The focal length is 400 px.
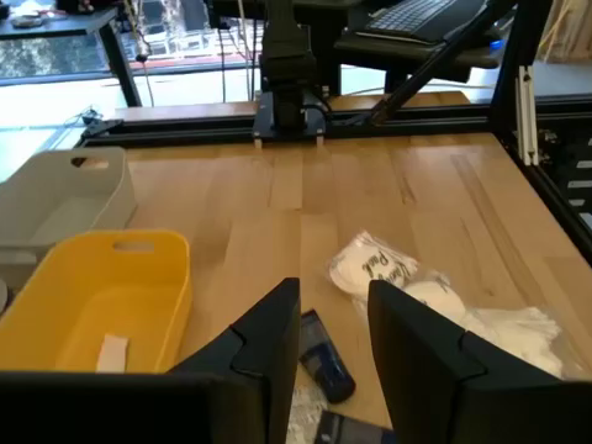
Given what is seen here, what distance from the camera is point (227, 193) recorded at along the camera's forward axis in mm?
597

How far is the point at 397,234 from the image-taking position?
505 millimetres

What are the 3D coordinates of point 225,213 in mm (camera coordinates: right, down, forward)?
(-100, -11, 561)

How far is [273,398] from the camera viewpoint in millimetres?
64

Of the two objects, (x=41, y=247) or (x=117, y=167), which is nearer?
(x=41, y=247)

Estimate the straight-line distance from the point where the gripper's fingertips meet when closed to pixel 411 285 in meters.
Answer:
0.319

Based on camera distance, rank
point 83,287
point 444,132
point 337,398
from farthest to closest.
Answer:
point 444,132
point 83,287
point 337,398

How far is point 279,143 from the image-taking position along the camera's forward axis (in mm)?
702

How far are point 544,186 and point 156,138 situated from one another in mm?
628

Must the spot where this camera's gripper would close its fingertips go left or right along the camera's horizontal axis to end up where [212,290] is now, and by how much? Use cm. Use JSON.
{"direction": "left", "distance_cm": 10.5}

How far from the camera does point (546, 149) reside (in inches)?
27.93

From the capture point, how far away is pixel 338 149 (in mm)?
672

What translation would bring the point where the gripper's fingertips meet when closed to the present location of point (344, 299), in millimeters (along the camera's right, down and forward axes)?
(43, 64, 323)

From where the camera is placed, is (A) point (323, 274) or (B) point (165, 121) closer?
(A) point (323, 274)

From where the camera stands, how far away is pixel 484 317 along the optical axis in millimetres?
381

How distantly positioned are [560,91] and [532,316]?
300.2 cm

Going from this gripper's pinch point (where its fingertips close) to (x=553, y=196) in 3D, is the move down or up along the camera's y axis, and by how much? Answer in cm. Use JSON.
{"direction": "up", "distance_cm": 5.5}

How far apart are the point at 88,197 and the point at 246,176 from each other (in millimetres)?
237

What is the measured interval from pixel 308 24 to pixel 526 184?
593mm

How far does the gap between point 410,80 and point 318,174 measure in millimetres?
218

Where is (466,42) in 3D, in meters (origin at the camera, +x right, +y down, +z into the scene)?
(0.259, -0.272, 0.604)

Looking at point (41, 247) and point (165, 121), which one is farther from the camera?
point (165, 121)

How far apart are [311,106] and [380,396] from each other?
0.506 metres

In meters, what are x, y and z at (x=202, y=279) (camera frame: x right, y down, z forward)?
(-0.109, 0.068, 0.468)

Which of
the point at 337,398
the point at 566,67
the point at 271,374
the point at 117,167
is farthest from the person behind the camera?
the point at 566,67

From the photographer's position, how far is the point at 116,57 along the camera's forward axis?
2.037 m

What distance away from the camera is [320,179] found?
61.1 centimetres
